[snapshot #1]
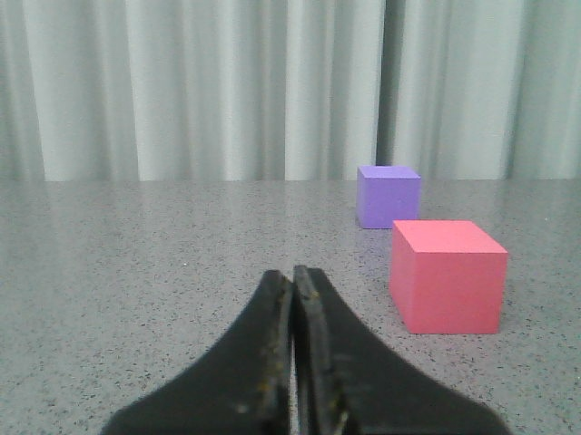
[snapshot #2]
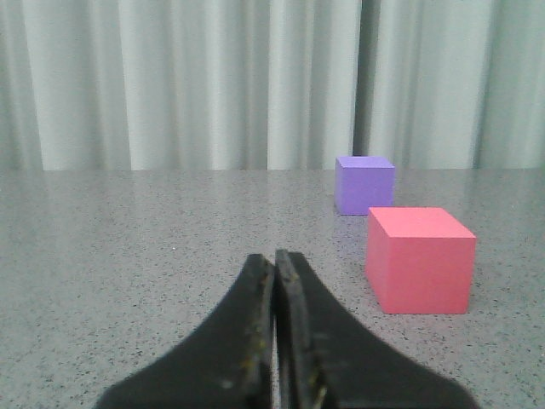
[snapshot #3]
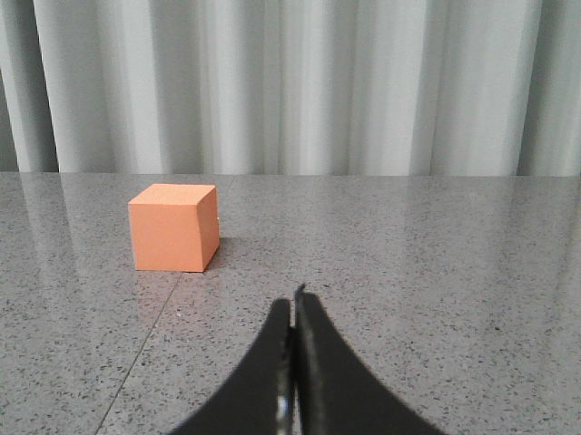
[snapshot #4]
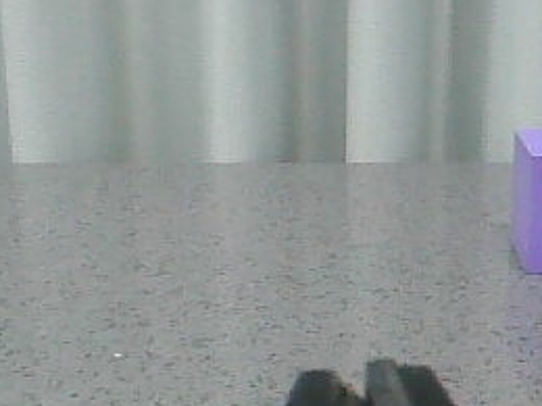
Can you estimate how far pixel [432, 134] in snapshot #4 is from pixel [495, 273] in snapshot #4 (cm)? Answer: About 25.2 centimeters apart.
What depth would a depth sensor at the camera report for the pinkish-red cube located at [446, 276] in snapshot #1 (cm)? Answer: Roughly 29.0 centimeters.
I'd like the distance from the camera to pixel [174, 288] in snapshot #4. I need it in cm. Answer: 48.3 centimeters or so.
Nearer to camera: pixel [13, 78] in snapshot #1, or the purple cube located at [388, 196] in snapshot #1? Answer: The closer one is the purple cube located at [388, 196] in snapshot #1.
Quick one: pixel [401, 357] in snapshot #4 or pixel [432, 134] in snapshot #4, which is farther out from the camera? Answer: I'd go with pixel [432, 134] in snapshot #4.
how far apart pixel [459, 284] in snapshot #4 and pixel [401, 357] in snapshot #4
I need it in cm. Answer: About 8.7 centimeters, straight-line.
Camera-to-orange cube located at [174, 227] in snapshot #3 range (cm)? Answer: It's about 37.9 centimeters away.
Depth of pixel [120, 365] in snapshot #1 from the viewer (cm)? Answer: About 26.9 centimeters.
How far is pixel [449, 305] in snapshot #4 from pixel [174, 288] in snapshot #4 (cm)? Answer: Best guess: 12.9 centimeters.
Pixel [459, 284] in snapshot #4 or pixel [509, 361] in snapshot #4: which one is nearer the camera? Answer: Pixel [509, 361] in snapshot #4 is closer.
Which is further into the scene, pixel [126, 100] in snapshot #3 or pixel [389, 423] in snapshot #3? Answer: Probably pixel [126, 100] in snapshot #3.
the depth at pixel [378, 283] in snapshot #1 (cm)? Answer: It's about 37.0 centimeters away.
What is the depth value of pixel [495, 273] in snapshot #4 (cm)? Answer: That's 48.9 centimeters.
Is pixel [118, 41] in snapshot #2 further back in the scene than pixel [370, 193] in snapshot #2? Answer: yes
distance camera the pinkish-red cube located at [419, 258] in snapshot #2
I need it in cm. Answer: That's 29.0 centimeters.
